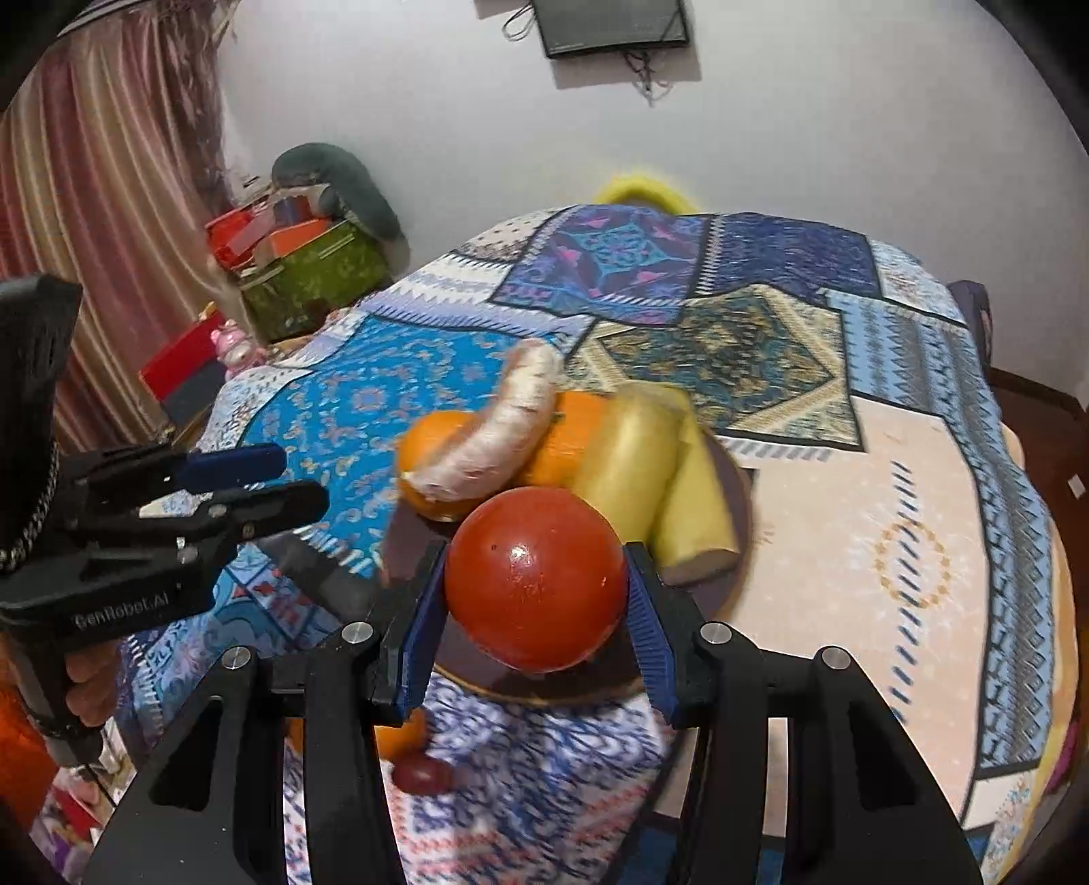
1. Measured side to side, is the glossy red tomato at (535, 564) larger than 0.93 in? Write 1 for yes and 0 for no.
1
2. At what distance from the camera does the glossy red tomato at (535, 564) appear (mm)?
90 mm
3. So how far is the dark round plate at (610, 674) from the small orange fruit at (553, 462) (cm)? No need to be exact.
10 cm
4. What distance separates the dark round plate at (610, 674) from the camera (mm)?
147 mm
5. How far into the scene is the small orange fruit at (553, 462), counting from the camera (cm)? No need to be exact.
19 cm
